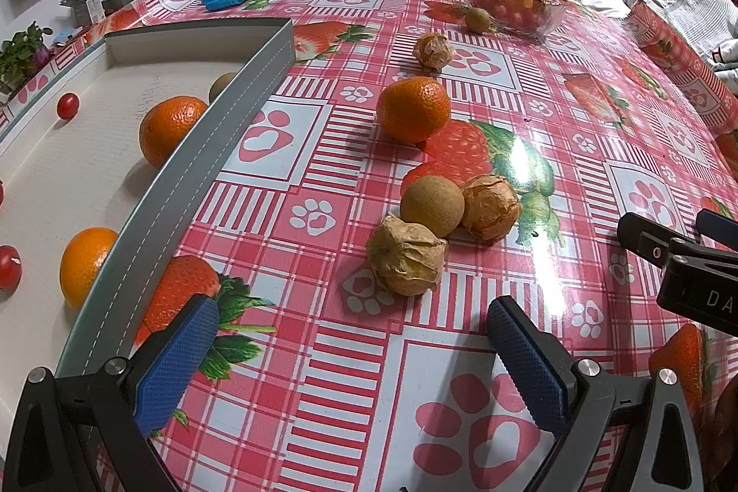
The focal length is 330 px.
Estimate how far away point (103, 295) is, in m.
0.081
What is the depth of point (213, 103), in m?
0.131
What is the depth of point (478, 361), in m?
0.102
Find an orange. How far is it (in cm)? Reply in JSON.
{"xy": [414, 107], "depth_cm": 14.4}
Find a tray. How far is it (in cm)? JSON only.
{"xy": [81, 173], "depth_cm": 15.0}
